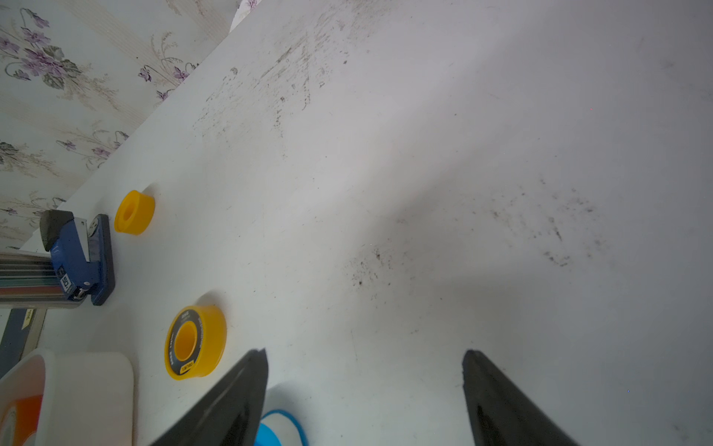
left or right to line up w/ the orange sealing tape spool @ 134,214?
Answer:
Left
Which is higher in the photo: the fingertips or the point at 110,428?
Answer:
The fingertips
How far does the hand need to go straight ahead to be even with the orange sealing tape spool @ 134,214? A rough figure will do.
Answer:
23 cm
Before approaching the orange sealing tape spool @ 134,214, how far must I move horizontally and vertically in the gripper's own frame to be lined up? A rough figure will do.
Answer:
29 cm to the left, 5 cm down
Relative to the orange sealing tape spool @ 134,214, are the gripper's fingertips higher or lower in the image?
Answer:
Lower
